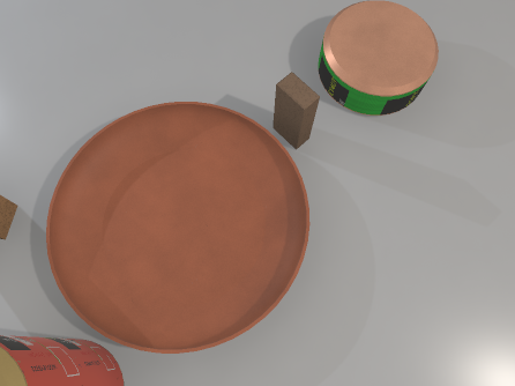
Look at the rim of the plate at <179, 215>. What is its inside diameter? roughly 6.6 inches
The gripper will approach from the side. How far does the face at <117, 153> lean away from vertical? roughly 64°
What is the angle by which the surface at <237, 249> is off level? roughly 0°
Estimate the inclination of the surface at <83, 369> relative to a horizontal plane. roughly 90°
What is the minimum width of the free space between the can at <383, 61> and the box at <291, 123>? roughly 1.4 inches
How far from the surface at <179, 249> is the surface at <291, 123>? roughly 4.6 inches
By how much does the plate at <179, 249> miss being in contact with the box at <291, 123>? roughly 0.5 inches
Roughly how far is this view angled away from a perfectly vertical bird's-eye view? roughly 20°
